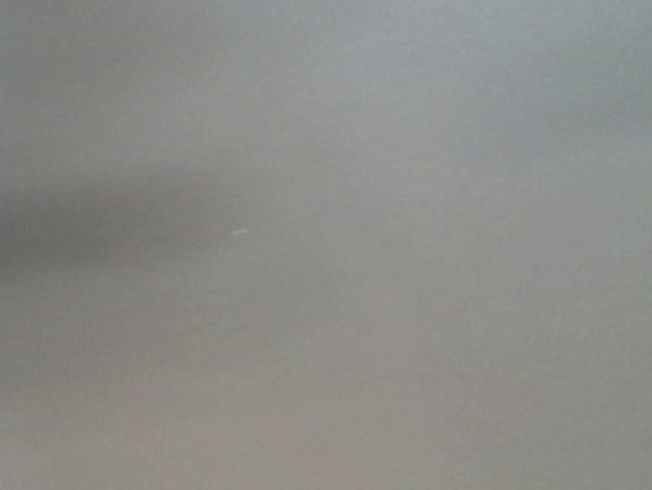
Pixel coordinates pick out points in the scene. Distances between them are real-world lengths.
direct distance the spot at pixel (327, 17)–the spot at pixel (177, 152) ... 3 in.
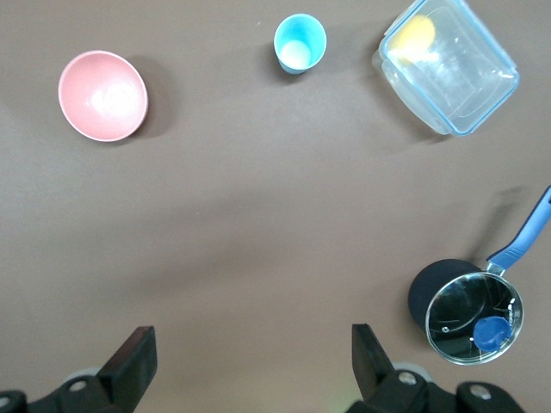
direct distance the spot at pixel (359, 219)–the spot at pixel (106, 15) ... 22 in.
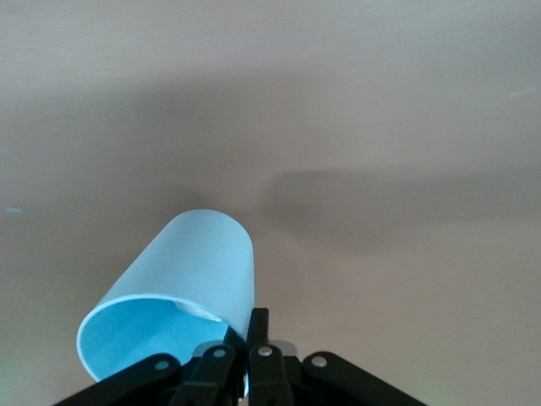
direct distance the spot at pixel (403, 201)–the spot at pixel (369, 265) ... 3 in.
